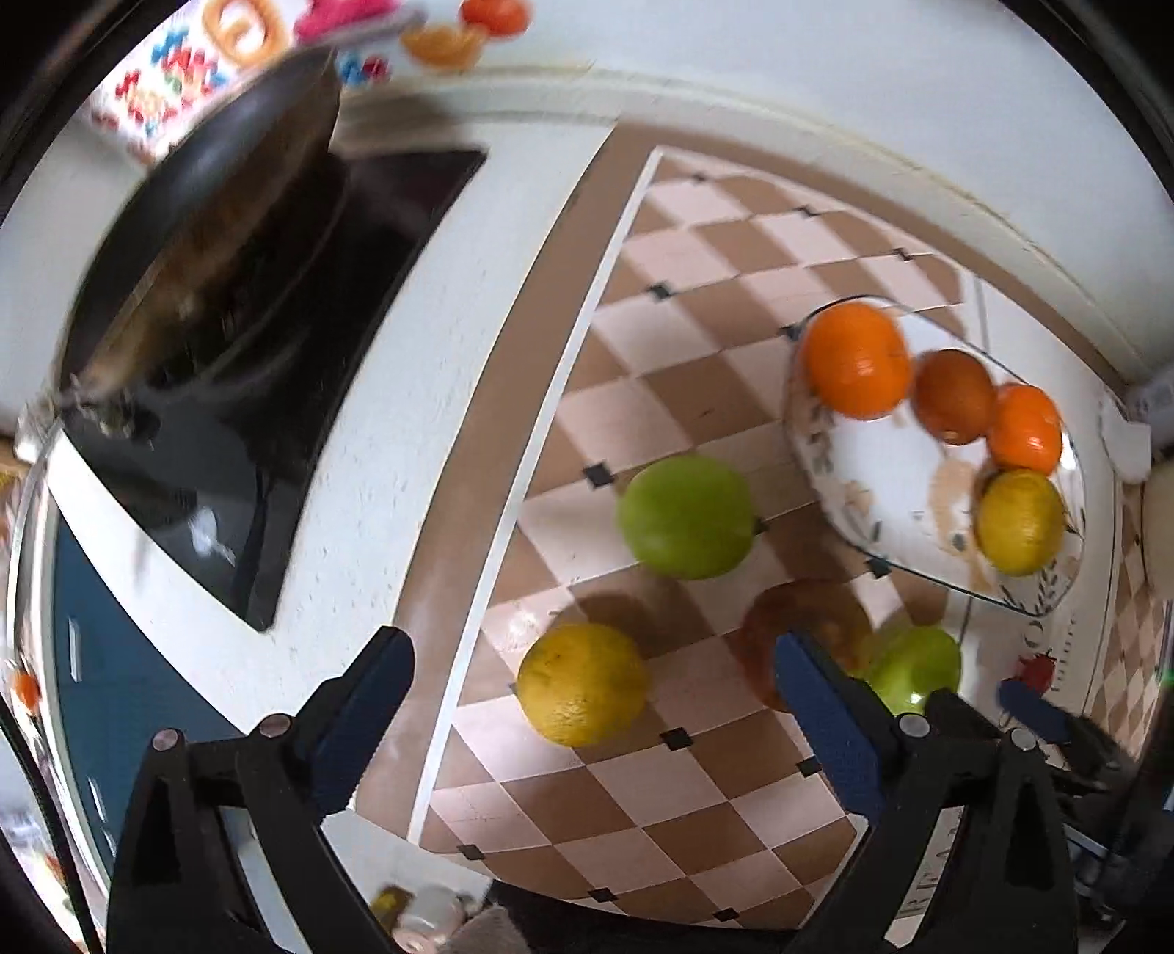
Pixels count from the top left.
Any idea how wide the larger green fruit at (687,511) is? ~0.060 meters.
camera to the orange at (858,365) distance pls ~0.181 meters.
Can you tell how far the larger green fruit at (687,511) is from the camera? ~0.182 meters.
